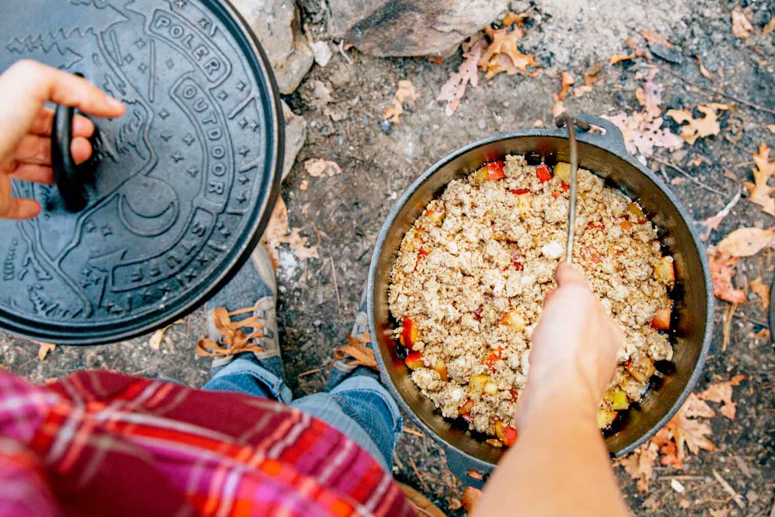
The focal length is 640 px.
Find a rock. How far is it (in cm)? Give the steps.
Location: (292, 137)
Opposite edges: (283, 179), (284, 101)
Span in pixels = sqrt((284 - 283)**2 + (179 - 101)**2) = 78 px
Physical span ~ 8.7 cm
Depth = focal length * physical span / span in pixels = 640 * 8.7 / 78 = 71.4 cm
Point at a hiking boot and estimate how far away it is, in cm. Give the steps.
Location: (246, 317)
Opposite edges: (213, 374), (259, 244)
Span in pixels = sqrt((259 - 213)**2 + (374 - 244)**2) = 138 px
Physical span ~ 15.6 cm
Depth = focal length * physical span / span in pixels = 640 * 15.6 / 138 = 72.3 cm
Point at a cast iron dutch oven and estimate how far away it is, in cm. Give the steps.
Location: (625, 180)
Opposite edges: (373, 336), (699, 243)
Span in pixels = sqrt((699 - 373)**2 + (336 - 243)**2) = 339 px
Physical span ~ 29.5 cm
Depth = focal length * physical span / span in pixels = 640 * 29.5 / 339 = 55.7 cm
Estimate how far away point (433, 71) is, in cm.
72.5
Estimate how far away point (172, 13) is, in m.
0.468
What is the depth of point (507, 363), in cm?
57.7
